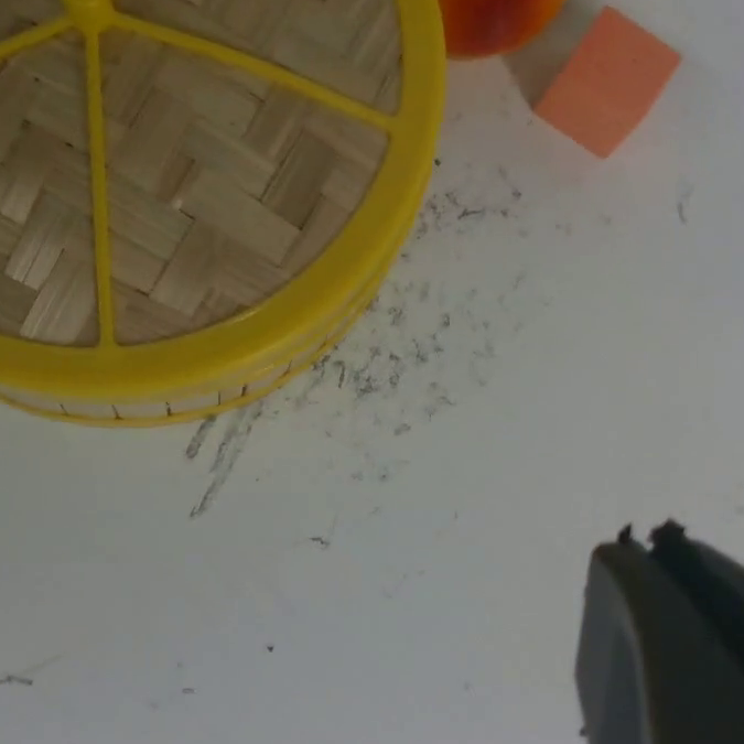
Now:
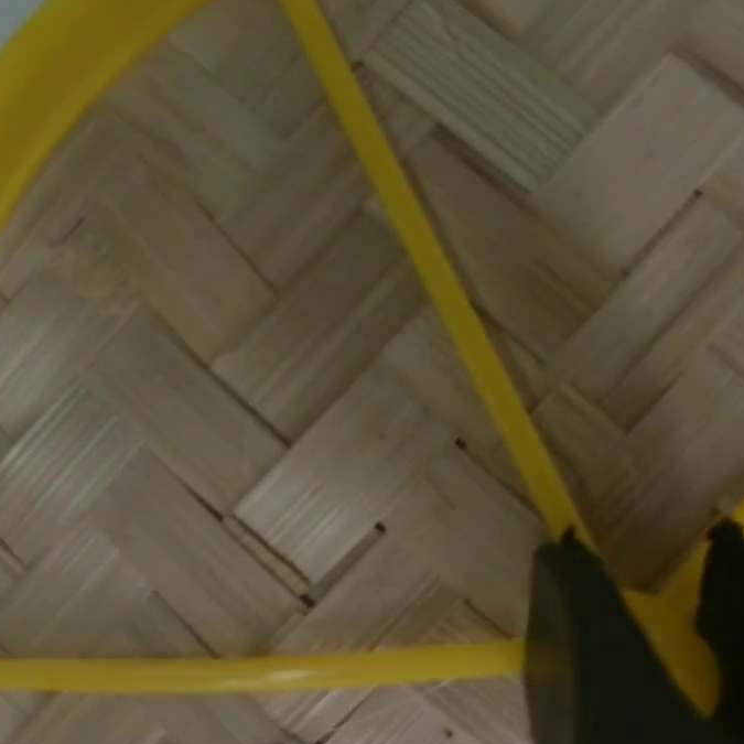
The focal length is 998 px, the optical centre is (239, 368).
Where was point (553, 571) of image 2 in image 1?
on the gripper
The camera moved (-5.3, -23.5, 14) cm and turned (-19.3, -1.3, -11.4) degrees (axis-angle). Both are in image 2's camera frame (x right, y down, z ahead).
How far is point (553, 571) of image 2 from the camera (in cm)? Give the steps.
In image 1: it moves with the camera, so can't triangulate
Estimated depth ≈ 11.0 cm
